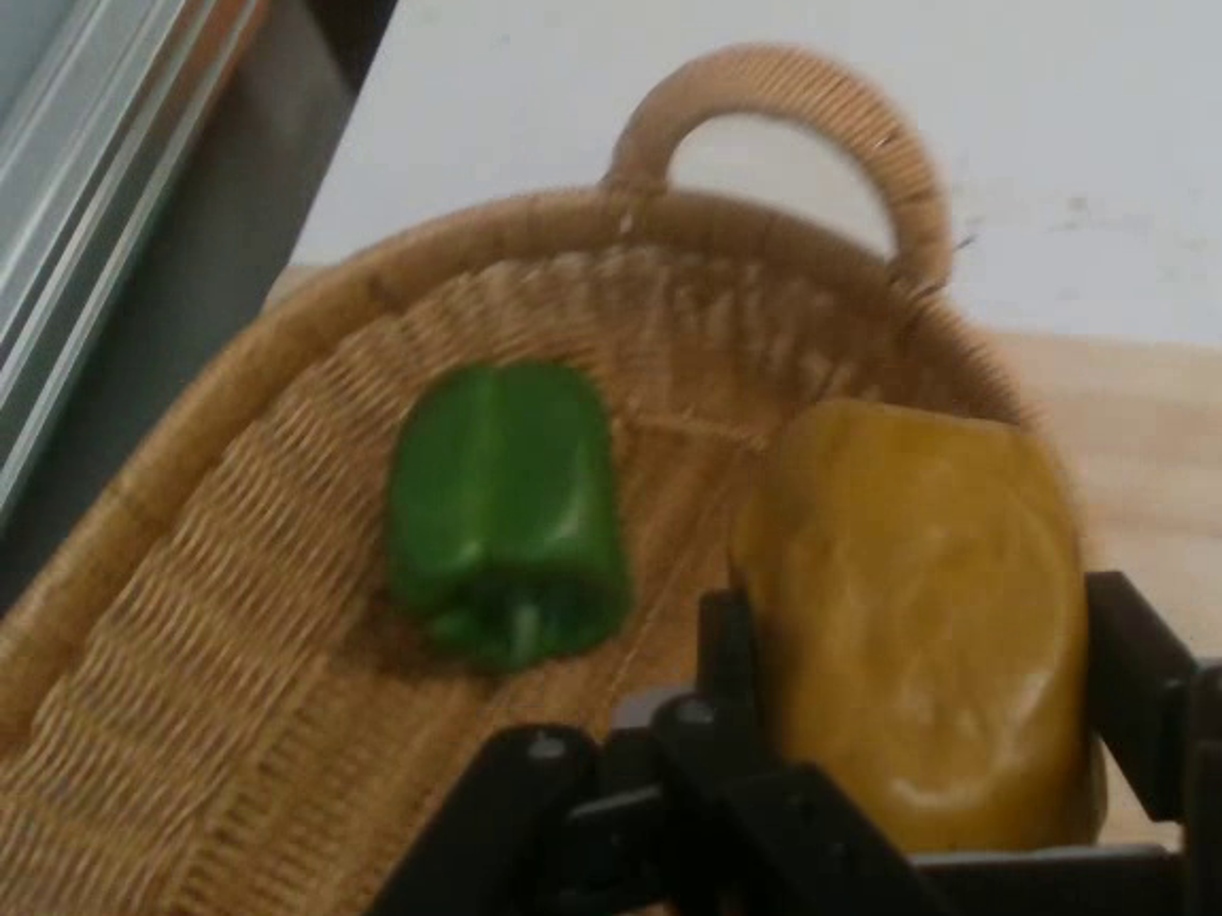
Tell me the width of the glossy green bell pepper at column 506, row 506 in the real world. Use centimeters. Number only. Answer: 6.3
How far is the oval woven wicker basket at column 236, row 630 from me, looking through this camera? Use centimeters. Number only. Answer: 38.0
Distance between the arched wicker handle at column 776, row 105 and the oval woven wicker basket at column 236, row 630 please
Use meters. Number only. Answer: 0.217
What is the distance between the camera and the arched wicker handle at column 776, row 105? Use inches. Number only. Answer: 13.7
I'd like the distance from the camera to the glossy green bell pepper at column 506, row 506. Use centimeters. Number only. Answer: 34.5
